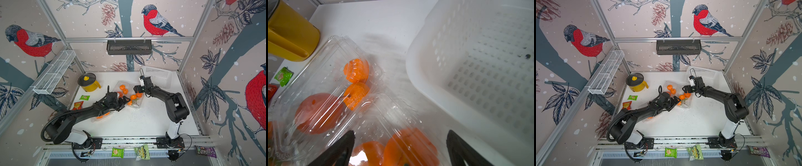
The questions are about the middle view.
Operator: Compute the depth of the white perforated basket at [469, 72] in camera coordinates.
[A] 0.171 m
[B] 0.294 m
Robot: A
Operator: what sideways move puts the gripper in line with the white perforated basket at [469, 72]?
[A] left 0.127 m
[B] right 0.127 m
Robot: B
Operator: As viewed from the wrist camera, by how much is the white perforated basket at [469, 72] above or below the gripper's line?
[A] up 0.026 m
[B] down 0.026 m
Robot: A
